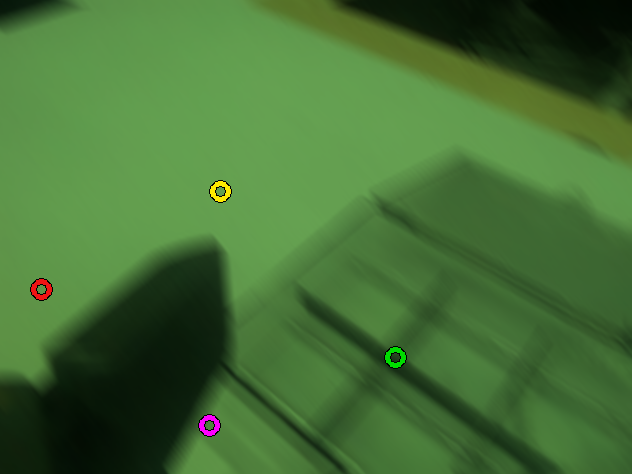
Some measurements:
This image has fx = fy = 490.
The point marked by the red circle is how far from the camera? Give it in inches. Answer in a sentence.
From where the picture was taken, the point marked by the red circle is about 12.4 inches away.
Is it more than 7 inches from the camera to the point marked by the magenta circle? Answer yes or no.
Yes.
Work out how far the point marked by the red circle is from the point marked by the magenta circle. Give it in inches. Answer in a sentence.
From the point marked by the red circle to the point marked by the magenta circle it is 5.6 inches.
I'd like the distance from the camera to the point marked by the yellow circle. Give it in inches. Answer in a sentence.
Looking through the camera, the point marked by the yellow circle is about 14.5 inches away.
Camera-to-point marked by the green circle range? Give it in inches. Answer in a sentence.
The distance from the camera to the point marked by the green circle is 9.9 inches.
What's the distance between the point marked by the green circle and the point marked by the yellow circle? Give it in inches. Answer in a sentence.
The actual distance between the point marked by the green circle and the point marked by the yellow circle is close to 7.3 inches.
